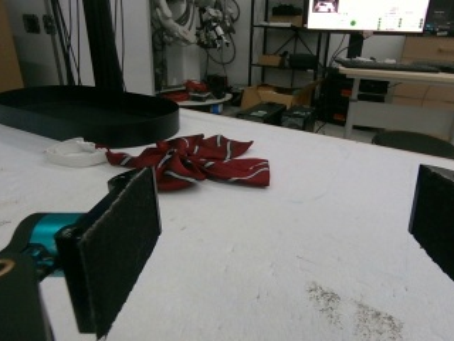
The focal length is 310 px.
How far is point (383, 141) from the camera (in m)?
1.172
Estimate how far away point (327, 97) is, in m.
2.888
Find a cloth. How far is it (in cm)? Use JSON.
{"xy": [189, 159], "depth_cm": 30.4}
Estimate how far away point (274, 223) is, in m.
0.235
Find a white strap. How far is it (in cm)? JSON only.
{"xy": [82, 155], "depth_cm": 30.7}
